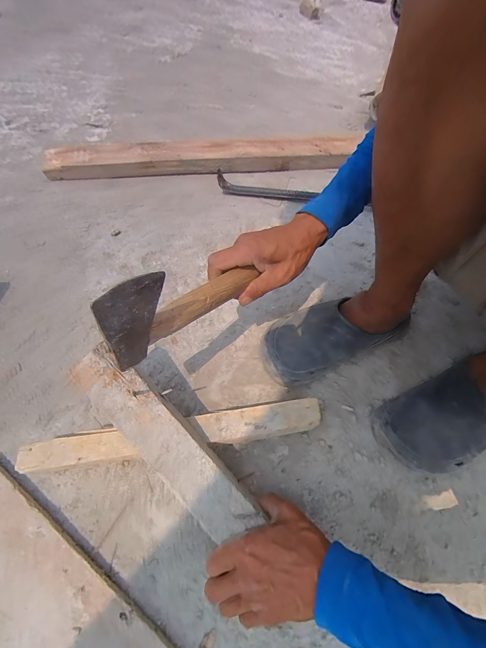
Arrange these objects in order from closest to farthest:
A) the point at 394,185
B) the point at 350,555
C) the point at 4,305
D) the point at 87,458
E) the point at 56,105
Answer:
the point at 394,185 < the point at 350,555 < the point at 87,458 < the point at 4,305 < the point at 56,105

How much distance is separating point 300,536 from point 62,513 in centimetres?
30.8

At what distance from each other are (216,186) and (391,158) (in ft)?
1.685

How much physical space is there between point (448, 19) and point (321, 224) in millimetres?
212

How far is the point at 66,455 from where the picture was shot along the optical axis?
355 millimetres

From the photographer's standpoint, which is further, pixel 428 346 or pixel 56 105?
pixel 56 105

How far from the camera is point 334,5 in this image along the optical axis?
115.9 centimetres

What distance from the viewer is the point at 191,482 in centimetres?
32.5

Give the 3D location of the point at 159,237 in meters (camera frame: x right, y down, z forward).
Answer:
(-0.169, -0.175, 0.580)

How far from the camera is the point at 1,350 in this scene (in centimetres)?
46.5

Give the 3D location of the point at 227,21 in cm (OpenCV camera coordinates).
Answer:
(-5.8, -113.6, 107.7)

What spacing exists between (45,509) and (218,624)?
0.253 metres

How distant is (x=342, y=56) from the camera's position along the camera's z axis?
3.117 feet

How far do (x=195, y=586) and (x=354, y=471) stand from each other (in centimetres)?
24.9

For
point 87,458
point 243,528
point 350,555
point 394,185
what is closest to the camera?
point 394,185

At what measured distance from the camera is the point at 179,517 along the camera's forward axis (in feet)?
1.247

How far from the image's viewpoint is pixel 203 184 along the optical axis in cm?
66.2

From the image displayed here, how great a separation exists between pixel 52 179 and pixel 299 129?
605mm

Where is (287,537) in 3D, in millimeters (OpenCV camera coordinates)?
(46, 221, 298)

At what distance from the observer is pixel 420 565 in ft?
1.183

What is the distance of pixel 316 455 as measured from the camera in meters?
0.418

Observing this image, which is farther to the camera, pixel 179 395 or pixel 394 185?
pixel 179 395

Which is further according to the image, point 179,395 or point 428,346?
point 428,346
